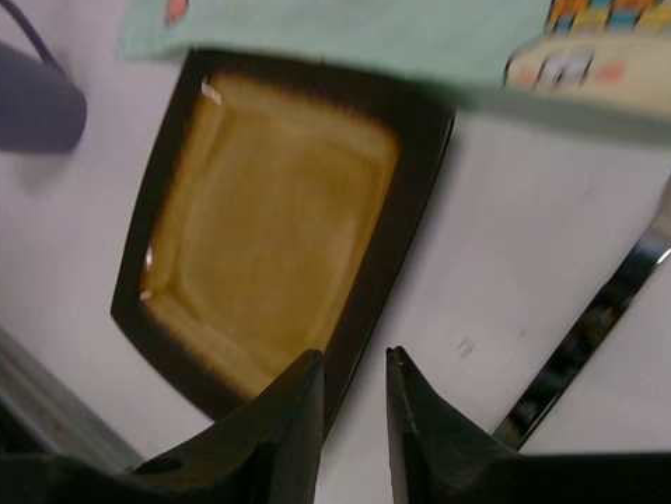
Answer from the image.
Depth comparison of the spot at pixel column 548, row 472 and the spot at pixel column 618, row 325: the farther is the spot at pixel column 618, row 325.
The distance from the camera to the spot at pixel column 439, row 2 comes out to 28.0 cm.
The spot at pixel column 582, row 158 lies at a distance from the spot at pixel column 621, row 24 of about 5.6 cm.
The depth of the spot at pixel column 282, row 489 is 9.2 cm.
The estimated distance from the spot at pixel column 618, row 325 to the spot at pixel column 251, row 165 is 22.1 cm.
